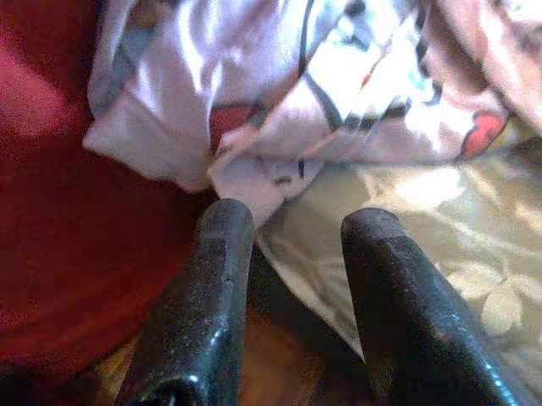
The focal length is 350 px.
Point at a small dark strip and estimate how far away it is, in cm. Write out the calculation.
Location: (330, 110)
Edge pixels: (313, 79), (338, 127)
Apparent size = sqrt((338 - 313)^2 + (127 - 79)^2) = 54 px
Real size: about 3.5 cm
Distance from the camera = focal length * real size / apparent size = 350 * 3.5 / 54 = 22.7 cm
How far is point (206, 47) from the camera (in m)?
0.243
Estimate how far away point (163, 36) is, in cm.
23.6
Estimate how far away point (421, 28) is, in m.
0.304
